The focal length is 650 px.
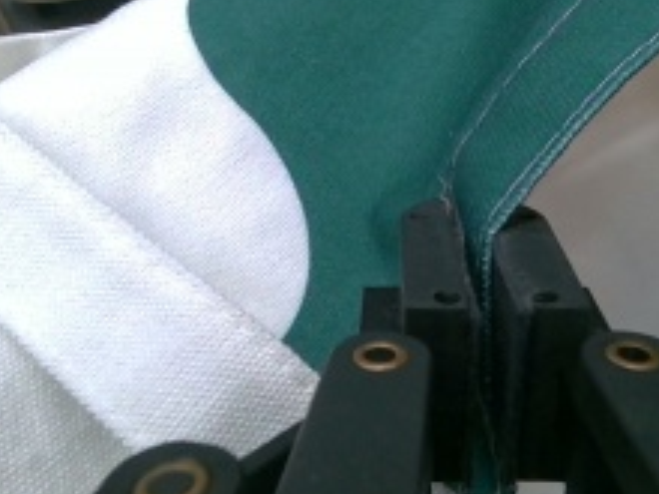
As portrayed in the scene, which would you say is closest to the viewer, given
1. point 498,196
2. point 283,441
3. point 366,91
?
point 283,441

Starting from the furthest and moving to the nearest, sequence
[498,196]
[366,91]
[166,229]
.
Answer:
1. [366,91]
2. [166,229]
3. [498,196]

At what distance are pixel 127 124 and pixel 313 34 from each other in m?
0.047

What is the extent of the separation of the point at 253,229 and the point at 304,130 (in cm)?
2.6

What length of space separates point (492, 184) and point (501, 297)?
2.3 centimetres

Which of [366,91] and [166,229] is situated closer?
[166,229]

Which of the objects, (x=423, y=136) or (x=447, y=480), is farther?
(x=423, y=136)

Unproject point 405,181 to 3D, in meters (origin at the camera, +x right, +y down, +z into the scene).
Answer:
(0.015, -0.013, 0.128)

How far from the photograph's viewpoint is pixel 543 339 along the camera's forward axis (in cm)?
7.6

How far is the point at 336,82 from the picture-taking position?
141 millimetres

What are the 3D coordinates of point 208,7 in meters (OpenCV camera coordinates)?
(-0.028, -0.056, 0.154)

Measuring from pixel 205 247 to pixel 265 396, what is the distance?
0.043 metres

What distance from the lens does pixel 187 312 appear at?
0.282 feet

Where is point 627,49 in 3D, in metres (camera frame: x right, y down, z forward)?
(0.044, -0.029, 0.090)

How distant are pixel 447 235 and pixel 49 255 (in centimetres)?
5.5

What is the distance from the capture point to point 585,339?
7.5 cm

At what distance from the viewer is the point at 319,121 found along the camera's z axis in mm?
136

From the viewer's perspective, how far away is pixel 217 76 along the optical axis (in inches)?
5.50

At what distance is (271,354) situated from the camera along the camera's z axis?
8.3 cm

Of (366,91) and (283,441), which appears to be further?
(366,91)

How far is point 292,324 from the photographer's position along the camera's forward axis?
0.111 meters

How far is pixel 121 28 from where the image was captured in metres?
0.151
